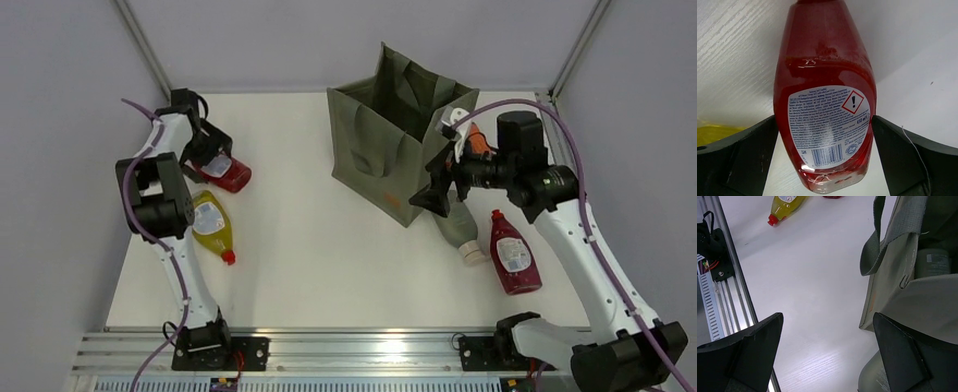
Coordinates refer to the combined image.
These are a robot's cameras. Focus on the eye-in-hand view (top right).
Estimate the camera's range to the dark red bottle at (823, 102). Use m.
The depth is 0.112 metres.
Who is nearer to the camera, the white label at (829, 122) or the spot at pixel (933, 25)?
Pretty sure it's the white label at (829, 122).
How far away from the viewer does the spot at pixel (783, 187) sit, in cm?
Depth: 24.3 centimetres.
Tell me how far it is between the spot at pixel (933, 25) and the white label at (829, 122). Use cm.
It comes to 13.3 centimetres.
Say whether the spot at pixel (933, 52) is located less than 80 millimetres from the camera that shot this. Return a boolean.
false
